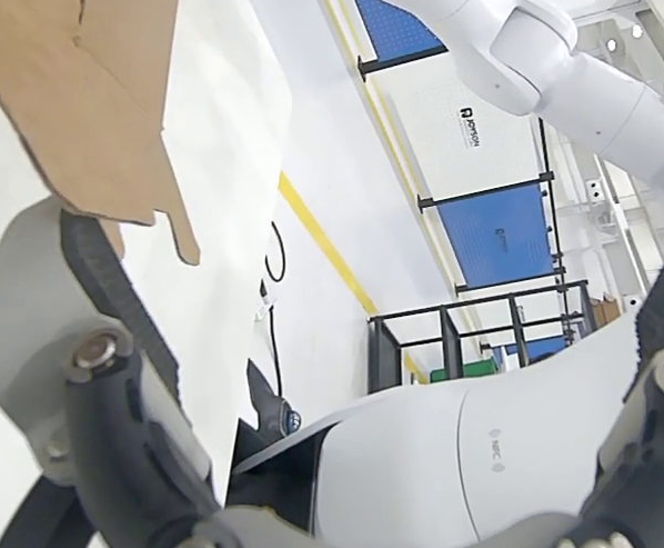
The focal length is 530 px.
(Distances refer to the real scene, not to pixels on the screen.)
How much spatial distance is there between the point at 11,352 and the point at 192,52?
18.72 inches

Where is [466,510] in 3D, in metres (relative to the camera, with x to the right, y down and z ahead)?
(0.125, 0.218, 0.503)

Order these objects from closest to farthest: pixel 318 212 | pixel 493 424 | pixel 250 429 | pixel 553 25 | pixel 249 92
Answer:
pixel 553 25
pixel 493 424
pixel 249 92
pixel 250 429
pixel 318 212

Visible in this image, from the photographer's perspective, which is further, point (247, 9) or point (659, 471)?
point (247, 9)

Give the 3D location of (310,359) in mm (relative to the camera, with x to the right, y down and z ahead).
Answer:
(-76, 314, 2051)

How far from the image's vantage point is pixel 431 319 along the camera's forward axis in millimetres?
3195

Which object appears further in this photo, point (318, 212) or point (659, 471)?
point (318, 212)

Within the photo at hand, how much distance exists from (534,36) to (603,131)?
0.127 meters

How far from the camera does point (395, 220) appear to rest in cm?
355.7

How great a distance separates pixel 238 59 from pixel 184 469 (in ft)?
1.932

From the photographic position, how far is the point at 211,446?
444 mm

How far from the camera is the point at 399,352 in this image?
286.6 cm

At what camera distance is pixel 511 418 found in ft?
1.683

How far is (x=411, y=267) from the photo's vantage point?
369.0 cm

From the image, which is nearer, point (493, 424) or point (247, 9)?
point (493, 424)

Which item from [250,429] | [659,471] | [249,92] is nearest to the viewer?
[659,471]

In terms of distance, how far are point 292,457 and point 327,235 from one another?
1.684 metres

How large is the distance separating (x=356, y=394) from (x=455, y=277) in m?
2.294

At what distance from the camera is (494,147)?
3.751 meters

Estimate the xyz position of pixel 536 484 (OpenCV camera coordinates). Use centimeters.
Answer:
(18.0, 18.6, 47.0)

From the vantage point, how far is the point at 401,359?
9.681ft

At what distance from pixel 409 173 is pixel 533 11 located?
359.9 centimetres

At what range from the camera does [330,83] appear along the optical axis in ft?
9.457
